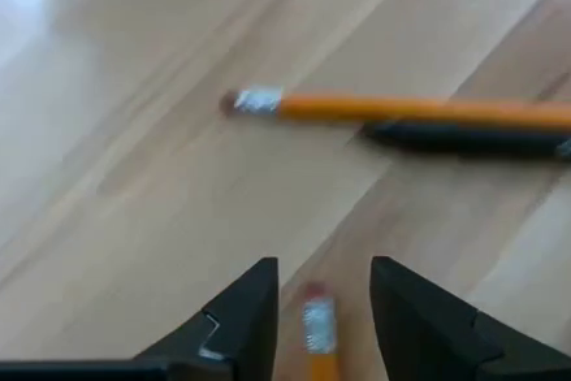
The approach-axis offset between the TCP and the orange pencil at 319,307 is 15 mm.
